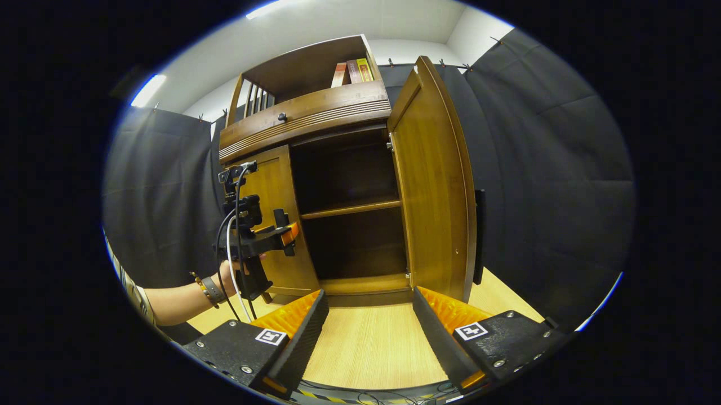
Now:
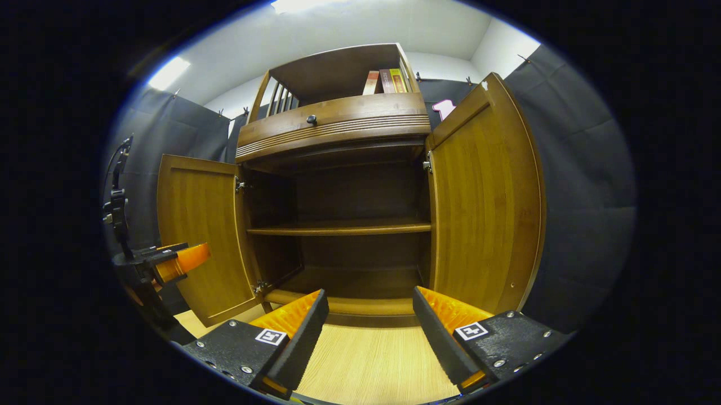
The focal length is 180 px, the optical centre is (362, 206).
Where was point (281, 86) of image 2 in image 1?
[256, 87]
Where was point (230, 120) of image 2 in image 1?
[211, 123]
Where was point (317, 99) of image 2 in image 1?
[291, 95]
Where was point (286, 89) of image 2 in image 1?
[260, 88]
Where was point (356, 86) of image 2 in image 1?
[326, 79]
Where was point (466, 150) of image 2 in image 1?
[412, 129]
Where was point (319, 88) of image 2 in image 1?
[292, 83]
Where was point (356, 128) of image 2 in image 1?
[325, 119]
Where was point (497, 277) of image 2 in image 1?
[446, 242]
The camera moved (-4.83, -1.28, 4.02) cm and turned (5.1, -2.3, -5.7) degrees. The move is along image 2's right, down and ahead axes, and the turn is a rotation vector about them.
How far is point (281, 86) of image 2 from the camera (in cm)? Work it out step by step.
In image 1: (256, 87)
Lens distortion: too large to triangulate
Estimated depth ≈ 66.4 cm
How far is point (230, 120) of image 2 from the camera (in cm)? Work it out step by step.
In image 1: (211, 123)
Lens distortion: too large to triangulate
Estimated depth ≈ 101.2 cm
